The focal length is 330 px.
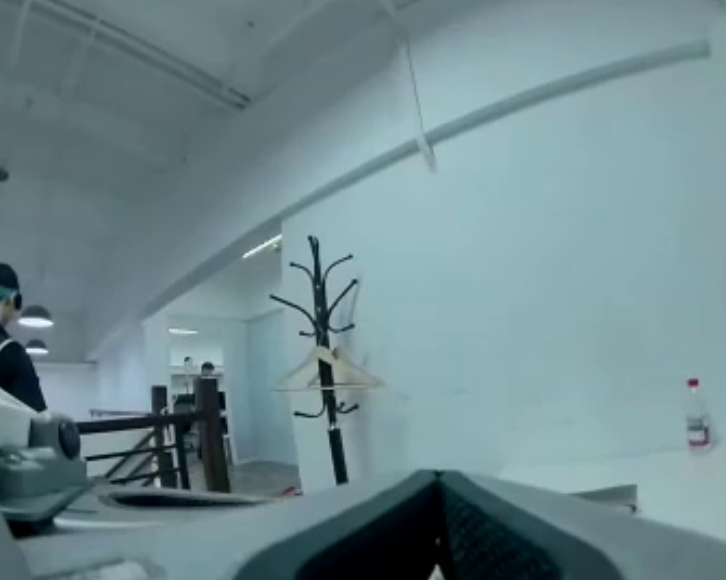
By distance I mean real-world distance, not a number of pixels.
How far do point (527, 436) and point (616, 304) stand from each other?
1.849 feet

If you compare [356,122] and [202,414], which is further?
[202,414]

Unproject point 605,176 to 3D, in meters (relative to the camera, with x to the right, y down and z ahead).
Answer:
(0.855, -0.430, 0.941)

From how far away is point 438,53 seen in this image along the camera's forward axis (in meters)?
1.476

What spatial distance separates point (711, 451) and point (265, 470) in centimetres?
519.7

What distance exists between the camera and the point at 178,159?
146.33 inches

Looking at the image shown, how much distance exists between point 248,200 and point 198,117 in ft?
5.143

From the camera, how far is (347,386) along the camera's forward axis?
130.6cm

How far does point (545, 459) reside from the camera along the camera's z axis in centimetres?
93.7

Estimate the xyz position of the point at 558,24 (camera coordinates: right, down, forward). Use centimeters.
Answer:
(80.2, -122.3, 106.6)

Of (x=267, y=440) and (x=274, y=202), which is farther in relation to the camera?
(x=267, y=440)

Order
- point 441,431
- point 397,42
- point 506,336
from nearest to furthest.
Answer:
point 506,336 → point 441,431 → point 397,42

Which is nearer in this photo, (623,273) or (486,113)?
(623,273)

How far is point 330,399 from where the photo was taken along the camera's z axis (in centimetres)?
131.0

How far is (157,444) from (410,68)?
13.716ft

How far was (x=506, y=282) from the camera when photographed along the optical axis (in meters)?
1.142

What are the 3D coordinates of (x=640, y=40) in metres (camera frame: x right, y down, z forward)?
(1.038, -1.044, 0.824)

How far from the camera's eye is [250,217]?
2.337 metres

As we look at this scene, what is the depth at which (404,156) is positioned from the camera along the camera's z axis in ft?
5.157

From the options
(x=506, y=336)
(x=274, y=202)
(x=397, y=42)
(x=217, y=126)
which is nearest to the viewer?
(x=506, y=336)

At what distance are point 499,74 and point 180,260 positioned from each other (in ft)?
10.208

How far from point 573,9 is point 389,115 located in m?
1.045

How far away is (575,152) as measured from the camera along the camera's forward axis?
1.026m
